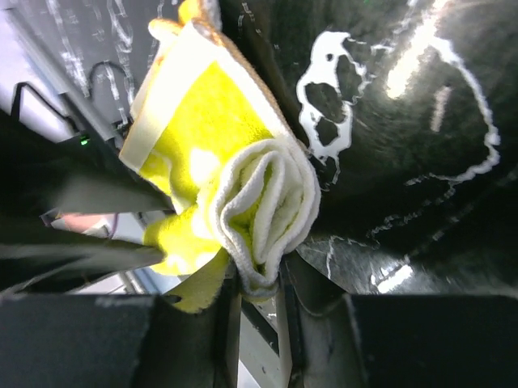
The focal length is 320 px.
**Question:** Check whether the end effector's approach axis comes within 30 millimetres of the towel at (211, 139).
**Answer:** no

